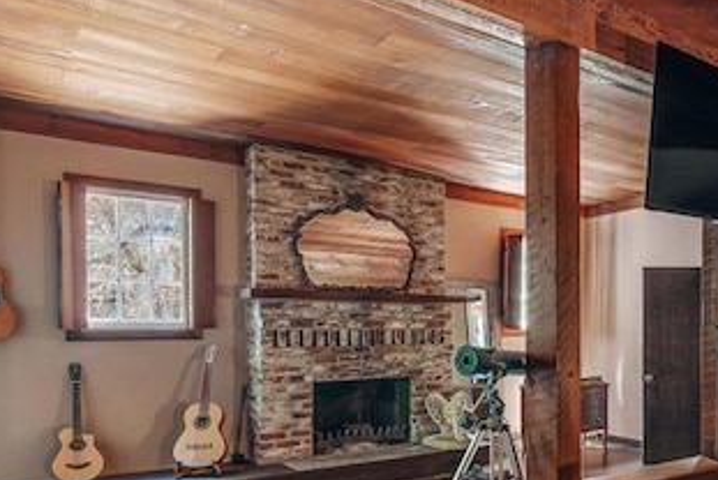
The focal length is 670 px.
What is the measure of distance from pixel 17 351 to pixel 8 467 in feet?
2.40

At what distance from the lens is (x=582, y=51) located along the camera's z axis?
2604 mm

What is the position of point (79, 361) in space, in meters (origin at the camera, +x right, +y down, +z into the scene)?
(-1.81, 0.85, 4.95)

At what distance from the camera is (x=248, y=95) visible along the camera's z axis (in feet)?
14.1

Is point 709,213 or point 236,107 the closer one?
point 709,213

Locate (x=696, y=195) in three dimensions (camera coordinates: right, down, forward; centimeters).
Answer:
(139, -20, 259)

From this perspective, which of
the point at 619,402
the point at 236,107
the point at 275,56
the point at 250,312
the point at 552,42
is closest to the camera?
the point at 552,42

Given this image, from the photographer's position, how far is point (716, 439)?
10.2 ft

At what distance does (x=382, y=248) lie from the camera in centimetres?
577

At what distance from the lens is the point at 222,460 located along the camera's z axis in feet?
16.3

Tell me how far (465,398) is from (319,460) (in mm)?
1456

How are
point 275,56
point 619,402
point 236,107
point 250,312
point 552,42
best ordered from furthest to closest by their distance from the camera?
point 619,402, point 250,312, point 236,107, point 275,56, point 552,42

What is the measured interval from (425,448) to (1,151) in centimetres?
358

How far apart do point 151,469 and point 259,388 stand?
907 mm

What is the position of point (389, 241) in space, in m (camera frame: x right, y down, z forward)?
(0.29, 0.02, 5.80)

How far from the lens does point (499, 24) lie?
246 centimetres

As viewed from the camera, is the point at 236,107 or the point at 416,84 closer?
the point at 416,84

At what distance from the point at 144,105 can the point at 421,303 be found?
8.42ft

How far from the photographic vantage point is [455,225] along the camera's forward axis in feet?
21.3

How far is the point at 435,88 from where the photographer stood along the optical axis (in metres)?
3.82

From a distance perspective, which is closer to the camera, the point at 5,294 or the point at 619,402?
the point at 5,294

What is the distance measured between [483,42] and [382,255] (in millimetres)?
3009

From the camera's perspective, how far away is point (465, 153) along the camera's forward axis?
17.3ft
